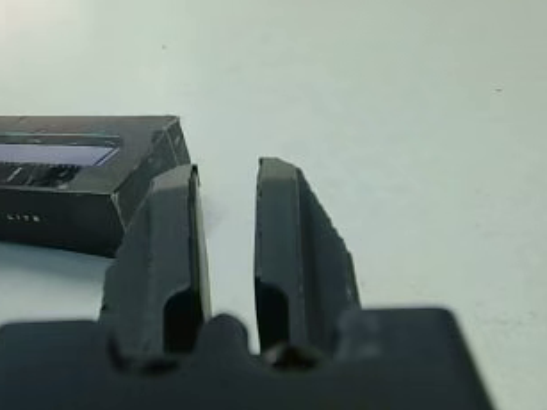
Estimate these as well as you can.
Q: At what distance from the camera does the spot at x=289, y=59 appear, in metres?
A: 0.344 m
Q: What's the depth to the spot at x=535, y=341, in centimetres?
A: 14.4 cm
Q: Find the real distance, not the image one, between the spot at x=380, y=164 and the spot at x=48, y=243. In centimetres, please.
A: 13.5 cm
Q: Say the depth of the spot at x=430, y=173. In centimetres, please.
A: 21.6 cm
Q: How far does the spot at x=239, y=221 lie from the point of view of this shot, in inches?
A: 7.8 in
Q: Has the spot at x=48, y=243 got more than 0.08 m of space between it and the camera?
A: yes
